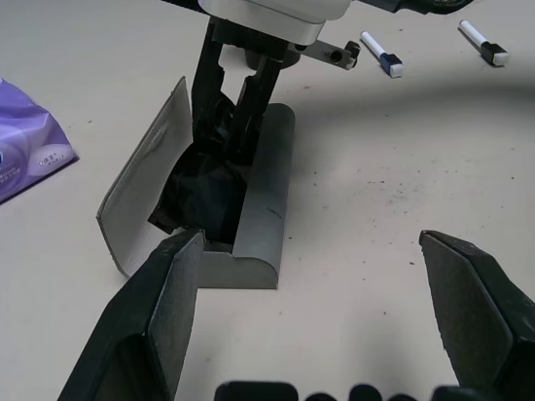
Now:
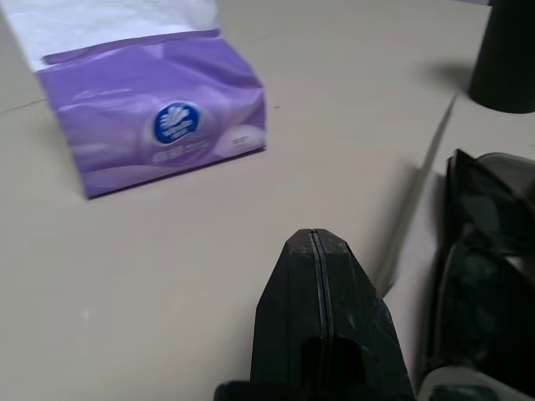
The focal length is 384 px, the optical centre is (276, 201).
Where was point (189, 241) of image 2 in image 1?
[17, 246]
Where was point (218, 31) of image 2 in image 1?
out of view
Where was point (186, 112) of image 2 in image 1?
out of view
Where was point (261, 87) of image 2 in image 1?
[47, 112]
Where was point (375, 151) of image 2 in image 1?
hidden
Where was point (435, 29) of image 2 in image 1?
hidden
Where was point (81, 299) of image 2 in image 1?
out of view
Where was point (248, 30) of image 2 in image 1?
[64, 59]
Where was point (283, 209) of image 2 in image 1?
[93, 199]
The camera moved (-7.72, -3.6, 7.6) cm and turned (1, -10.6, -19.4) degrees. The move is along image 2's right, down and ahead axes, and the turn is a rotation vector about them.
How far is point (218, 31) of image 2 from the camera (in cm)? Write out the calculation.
Same point in image 1: out of view, so can't triangulate
Depth by eye ≈ 24.1 cm
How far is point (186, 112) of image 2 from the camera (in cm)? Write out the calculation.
Same point in image 1: out of view, so can't triangulate
Depth by eye ≈ 21.4 cm
